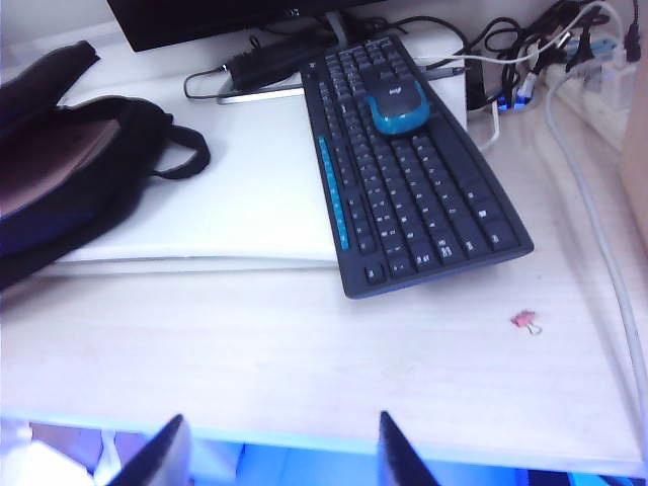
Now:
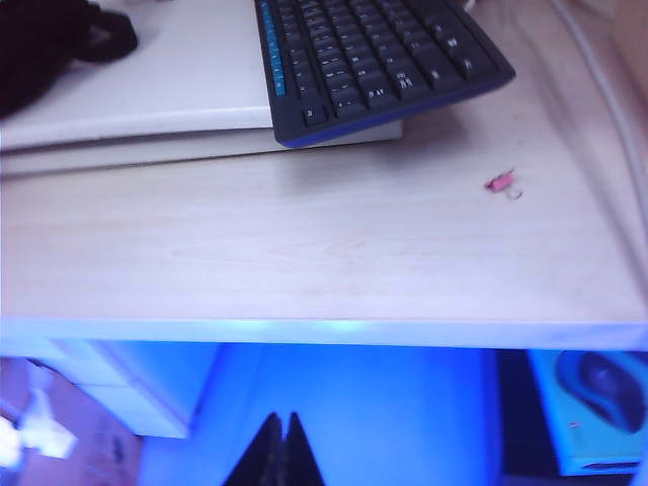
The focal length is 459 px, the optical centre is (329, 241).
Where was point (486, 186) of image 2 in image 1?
[511, 321]
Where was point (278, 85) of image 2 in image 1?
[343, 238]
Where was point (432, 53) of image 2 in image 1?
[466, 222]
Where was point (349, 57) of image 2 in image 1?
[399, 216]
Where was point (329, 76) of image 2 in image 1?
[384, 235]
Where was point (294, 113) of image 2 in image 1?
[358, 271]
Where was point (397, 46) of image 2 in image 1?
[437, 208]
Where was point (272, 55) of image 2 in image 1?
[334, 203]
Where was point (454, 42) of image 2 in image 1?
[484, 213]
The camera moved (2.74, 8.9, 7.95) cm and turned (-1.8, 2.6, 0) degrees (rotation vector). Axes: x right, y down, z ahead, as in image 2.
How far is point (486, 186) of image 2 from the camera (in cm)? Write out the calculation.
Same point in image 1: (511, 321)
Lens distortion: small
Without the rotation = (511, 321) rotated by (1.8, -2.6, 0) degrees = (486, 305)
Disparity in y = 305 − 186 = 119 px
Pixels from centre = 305 − 241 = 64 px
Depth = (focal length × move down − pixels from centre × move ahead) / disparity = (459 × 8.9 − 64 × 7.95) / 119 = (4085.1 − 508.8) / 119 = 3576.3 / 119 = 30.1 cm
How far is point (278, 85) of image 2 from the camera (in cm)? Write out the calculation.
Same point in image 1: (343, 238)
Lens distortion: small
Without the rotation = (343, 238) rotated by (1.8, -2.6, 0) degrees = (322, 224)
Disparity in y = 224 − 85 = 139 px
Pixels from centre = 224 − 241 = -17 px
Depth = (focal length × move down − pixels from centre × move ahead) / disparity = (459 × 8.9 − (-17) × 7.95) / 139 = (4085.1 − (-135.15)) / 139 = 4220.25 / 139 = 30.4 cm
